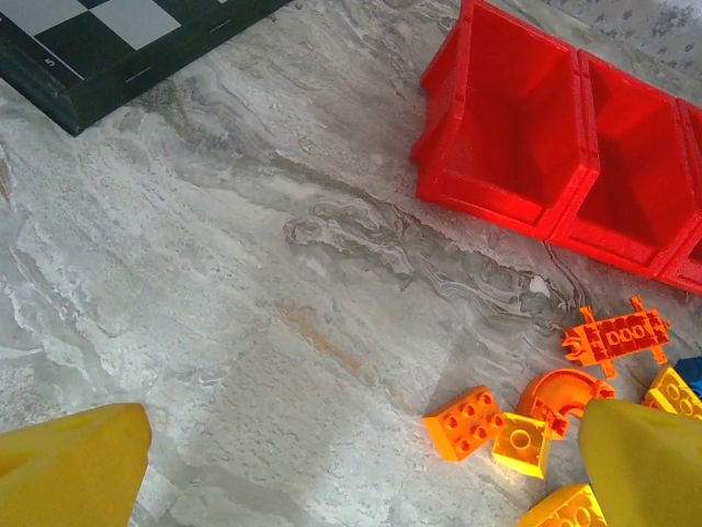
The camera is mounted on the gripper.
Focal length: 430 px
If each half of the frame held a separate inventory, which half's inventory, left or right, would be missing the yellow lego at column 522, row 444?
left
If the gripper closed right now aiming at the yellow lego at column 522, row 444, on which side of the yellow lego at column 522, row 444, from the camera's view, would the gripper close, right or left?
left
